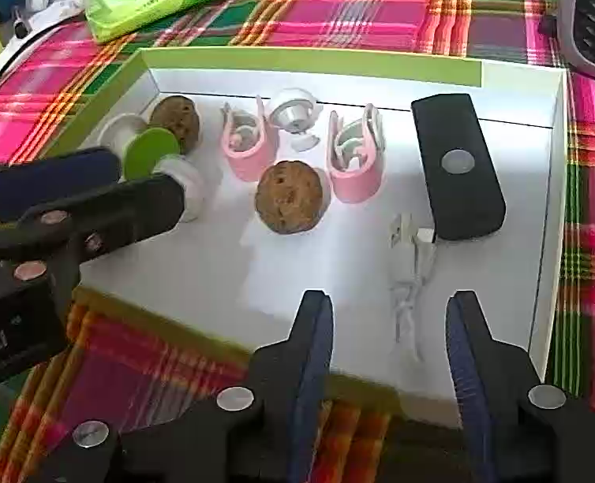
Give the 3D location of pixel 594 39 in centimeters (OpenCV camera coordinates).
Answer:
(14.2, -9.7, 18.8)

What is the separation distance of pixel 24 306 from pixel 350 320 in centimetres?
11.9

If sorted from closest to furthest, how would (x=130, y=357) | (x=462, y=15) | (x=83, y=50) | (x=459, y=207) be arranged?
1. (x=459, y=207)
2. (x=130, y=357)
3. (x=462, y=15)
4. (x=83, y=50)

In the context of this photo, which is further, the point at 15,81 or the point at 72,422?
the point at 15,81

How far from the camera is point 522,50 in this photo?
9.58 inches

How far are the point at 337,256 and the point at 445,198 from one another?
0.049 metres

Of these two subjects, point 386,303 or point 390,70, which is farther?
point 390,70

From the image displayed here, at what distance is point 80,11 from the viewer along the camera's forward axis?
0.496 m

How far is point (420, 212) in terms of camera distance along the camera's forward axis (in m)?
0.194

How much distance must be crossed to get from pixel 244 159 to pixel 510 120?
12.5 cm

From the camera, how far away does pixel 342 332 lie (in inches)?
6.85

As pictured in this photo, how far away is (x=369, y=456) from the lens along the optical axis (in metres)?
0.146

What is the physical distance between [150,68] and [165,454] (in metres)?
0.257

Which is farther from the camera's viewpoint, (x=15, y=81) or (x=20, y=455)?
(x=15, y=81)

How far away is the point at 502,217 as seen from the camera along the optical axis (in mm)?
165

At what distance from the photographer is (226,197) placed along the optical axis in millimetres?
227

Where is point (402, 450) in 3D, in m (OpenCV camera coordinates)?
(0.031, 0.068, 0.144)

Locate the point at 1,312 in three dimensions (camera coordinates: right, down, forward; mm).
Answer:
(-56, 15, 79)

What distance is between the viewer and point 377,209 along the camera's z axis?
20.0 centimetres

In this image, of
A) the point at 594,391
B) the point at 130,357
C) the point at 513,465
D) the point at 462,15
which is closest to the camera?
the point at 513,465

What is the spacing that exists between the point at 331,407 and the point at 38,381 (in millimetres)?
136

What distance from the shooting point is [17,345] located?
0.082m

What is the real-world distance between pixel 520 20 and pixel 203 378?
0.273 metres
